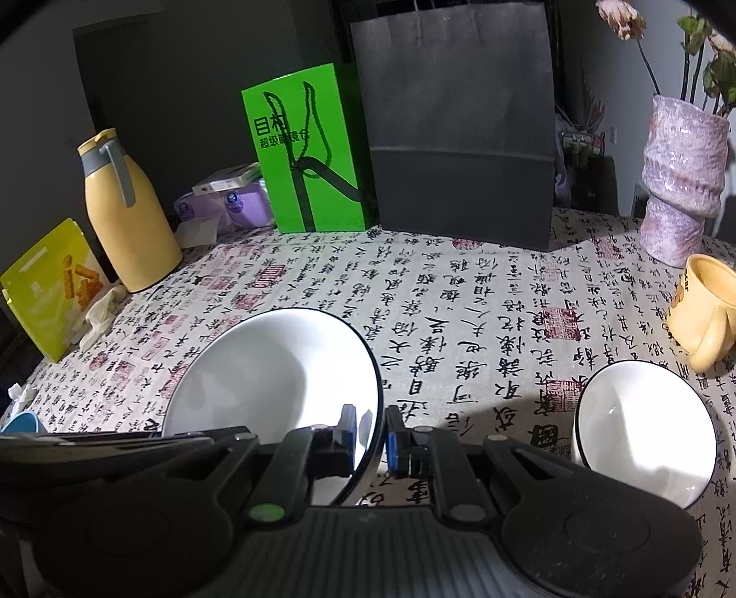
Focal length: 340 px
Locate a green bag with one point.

(307, 152)

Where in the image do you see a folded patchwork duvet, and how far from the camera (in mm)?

No folded patchwork duvet in view.

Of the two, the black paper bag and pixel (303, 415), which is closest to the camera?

Pixel (303, 415).

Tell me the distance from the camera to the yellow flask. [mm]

Roughly 465 millimetres.

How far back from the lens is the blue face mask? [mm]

Not in this picture.

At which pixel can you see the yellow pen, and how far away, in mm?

Not in view.

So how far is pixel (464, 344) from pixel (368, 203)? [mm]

Roughly 310 millimetres.

